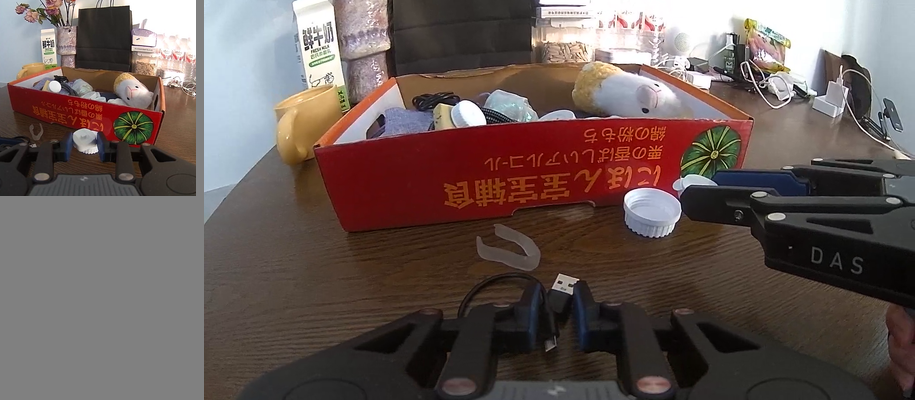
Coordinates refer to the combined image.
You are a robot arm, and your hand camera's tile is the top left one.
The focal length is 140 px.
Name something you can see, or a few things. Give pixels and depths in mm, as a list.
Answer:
- red cardboard box (65, 114): 240 mm
- small white cap (84, 140): 134 mm

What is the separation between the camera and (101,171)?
0.170 metres

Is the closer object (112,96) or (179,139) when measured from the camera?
(179,139)

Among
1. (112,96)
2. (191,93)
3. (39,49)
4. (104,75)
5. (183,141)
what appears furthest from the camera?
(39,49)

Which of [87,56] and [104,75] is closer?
[104,75]

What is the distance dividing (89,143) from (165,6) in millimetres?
715

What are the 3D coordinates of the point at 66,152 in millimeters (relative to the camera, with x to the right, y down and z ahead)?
(-21, 37, 91)

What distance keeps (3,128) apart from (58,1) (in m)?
0.561

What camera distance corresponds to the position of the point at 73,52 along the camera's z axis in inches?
26.32

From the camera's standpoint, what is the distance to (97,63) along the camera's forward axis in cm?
64.3

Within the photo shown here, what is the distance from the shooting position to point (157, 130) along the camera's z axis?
0.186 m

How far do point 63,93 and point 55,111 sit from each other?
7.2 cm

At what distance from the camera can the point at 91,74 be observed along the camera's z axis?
1.455 ft

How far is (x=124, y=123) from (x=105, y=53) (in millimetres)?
476

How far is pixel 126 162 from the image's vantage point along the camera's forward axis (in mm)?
69

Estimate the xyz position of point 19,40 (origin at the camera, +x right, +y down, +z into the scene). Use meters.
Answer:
(-0.571, -0.433, 0.881)

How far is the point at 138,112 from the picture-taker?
18.7cm

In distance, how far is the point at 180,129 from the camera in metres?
0.260
